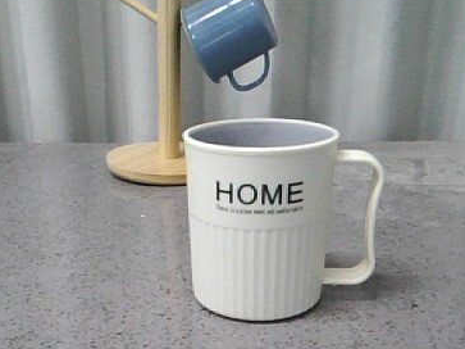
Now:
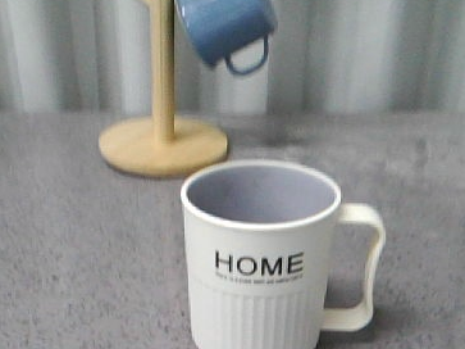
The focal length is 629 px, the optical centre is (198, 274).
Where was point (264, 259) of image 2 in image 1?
[264, 186]
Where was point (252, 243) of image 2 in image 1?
[252, 168]
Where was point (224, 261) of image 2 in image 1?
[225, 190]
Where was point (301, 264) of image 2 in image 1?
[301, 195]
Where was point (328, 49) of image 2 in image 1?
[326, 85]
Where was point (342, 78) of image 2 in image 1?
[340, 112]
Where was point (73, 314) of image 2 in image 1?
[75, 280]
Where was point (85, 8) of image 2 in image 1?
[96, 46]
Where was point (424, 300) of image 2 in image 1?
[427, 269]
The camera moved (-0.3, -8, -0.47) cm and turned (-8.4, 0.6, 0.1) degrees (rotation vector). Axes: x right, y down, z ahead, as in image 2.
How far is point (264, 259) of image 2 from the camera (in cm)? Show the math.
In image 1: (264, 186)
Lens distortion: small
Corrected for the turn = (264, 186) rotated by (8.4, -0.6, -0.1) degrees = (259, 89)
Shift in y = 89 - 259 = -170 px
Pixels from centre = 89 - 274 = -185 px
Depth = (focal length · move down - pixels from centre · move ahead) / shift = (629 · (-8) - (-185) · (-0.47)) / (-170) = (-5032 - 86.95) / (-170) = -5118.95 / (-170) = 30.1 cm
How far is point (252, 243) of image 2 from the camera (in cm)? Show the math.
In image 1: (252, 168)
Lens distortion: small
Corrected for the turn = (252, 168) rotated by (8.4, -0.6, -0.1) degrees = (247, 70)
Shift in y = 70 - 243 = -173 px
Pixels from centre = 70 - 274 = -204 px
Depth = (focal length · move down - pixels from centre · move ahead) / shift = (629 · (-8) - (-204) · (-0.47)) / (-173) = (-5032 - 95.88) / (-173) = -5127.88 / (-173) = 29.6 cm
